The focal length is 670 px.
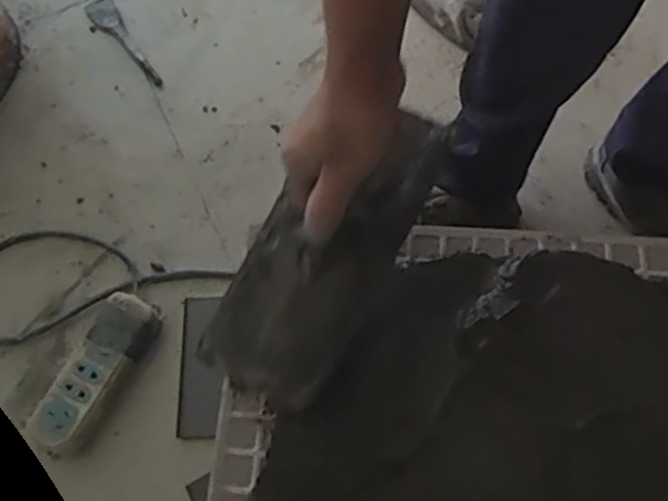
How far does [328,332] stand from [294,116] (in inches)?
16.69

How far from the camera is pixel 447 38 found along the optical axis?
875 mm

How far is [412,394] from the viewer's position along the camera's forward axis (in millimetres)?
527

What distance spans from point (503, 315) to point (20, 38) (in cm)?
75.2

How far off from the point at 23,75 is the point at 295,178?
599 mm

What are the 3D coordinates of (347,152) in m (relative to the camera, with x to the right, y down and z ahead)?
(0.009, -0.064, 0.438)

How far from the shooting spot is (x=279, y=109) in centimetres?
86.6

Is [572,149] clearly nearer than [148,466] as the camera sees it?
No

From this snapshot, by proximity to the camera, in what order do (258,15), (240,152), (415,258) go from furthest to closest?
1. (258,15)
2. (240,152)
3. (415,258)

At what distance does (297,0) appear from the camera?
36.88 inches

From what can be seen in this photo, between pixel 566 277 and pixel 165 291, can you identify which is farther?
pixel 165 291

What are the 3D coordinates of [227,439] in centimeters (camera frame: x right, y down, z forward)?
(-8.3, 14.8, 52.3)

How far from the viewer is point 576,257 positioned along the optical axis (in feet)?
1.856

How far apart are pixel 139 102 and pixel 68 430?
1.405 feet

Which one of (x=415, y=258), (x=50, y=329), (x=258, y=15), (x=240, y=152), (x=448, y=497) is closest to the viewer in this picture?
(x=448, y=497)

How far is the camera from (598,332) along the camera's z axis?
0.545 meters

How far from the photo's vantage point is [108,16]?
3.022 feet

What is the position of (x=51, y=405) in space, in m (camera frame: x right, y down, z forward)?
(-0.289, 0.158, 0.687)

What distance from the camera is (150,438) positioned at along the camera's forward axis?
69.8 cm

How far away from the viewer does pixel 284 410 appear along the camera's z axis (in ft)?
1.651

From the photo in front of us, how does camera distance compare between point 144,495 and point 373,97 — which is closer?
point 373,97

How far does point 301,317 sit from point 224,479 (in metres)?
0.137

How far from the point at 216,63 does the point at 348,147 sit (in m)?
0.532
